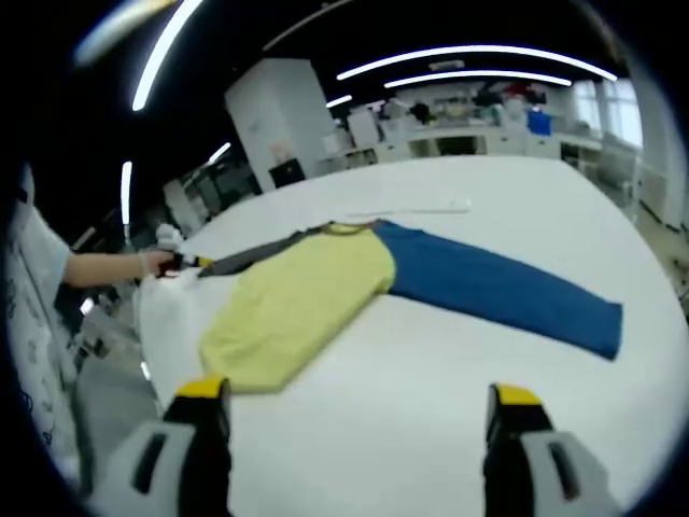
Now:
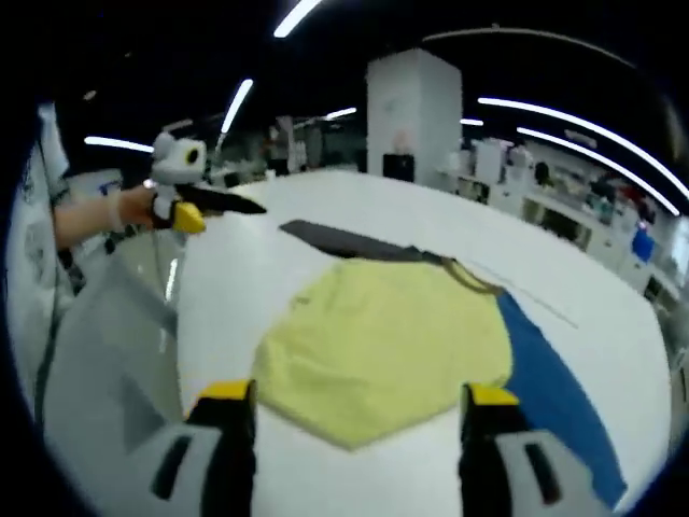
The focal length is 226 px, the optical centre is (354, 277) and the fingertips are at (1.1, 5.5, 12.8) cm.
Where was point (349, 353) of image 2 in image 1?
[260, 327]
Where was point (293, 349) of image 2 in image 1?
[222, 343]
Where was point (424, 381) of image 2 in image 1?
[319, 314]
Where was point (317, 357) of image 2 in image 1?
[238, 340]
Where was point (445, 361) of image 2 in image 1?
[334, 293]
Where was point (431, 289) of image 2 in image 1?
[314, 252]
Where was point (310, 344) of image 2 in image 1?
[232, 335]
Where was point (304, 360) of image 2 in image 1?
[230, 347]
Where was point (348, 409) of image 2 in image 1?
[270, 361]
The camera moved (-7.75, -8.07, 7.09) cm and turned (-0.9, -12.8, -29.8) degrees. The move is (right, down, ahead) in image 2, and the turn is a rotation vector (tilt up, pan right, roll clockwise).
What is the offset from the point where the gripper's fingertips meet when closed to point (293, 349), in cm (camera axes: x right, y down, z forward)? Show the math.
In image 1: (222, 343)
Lens distortion: too large to triangulate
Estimated depth ~ 23.2 cm
Right of the camera ~ -6.7 cm
Down from the camera ~ 7.9 cm
From the fingertips = (right, down, depth) - fingertips = (-6.7, 7.9, 23.2) - (1.1, 5.5, 12.8) = (-7.8, 2.4, 10.4) cm
Between the fingers? no
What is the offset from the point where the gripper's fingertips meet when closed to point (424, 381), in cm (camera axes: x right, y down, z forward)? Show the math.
In image 1: (319, 314)
Lens distortion: too large to triangulate
Estimated depth ~ 21.5 cm
Right of the camera ~ 7.5 cm
Down from the camera ~ 11.2 cm
From the fingertips = (right, down, depth) - fingertips = (7.5, 11.2, 21.5) - (1.1, 5.5, 12.8) = (6.4, 5.7, 8.7) cm
Between the fingers? no
